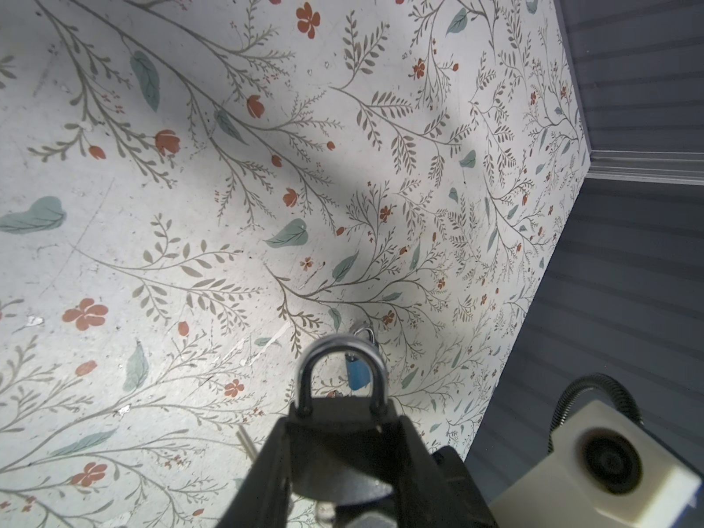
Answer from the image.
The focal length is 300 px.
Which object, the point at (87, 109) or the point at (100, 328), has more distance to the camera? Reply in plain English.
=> Looks like the point at (100, 328).
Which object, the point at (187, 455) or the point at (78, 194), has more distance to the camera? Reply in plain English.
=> Looks like the point at (187, 455).
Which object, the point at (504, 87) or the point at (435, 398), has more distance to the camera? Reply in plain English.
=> Looks like the point at (435, 398).
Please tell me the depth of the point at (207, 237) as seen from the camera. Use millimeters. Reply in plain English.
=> Close to 176 millimetres.
